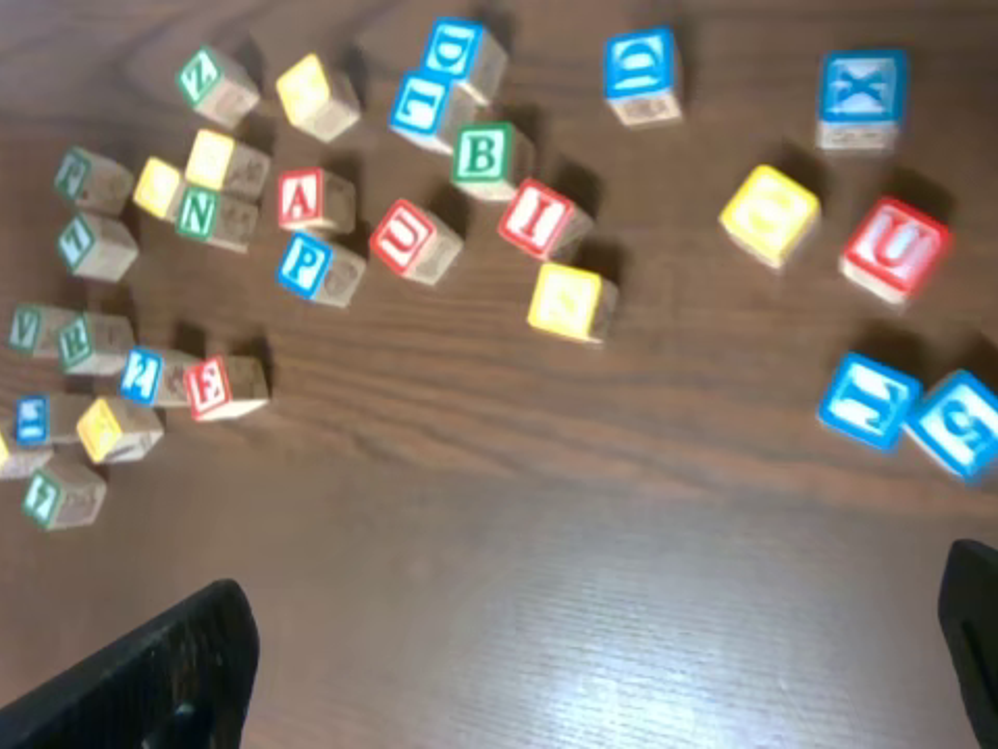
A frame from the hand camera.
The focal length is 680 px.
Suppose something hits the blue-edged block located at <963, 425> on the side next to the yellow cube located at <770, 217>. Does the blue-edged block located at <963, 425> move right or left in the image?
Right
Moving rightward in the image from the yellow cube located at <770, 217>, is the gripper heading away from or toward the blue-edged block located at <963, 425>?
Toward
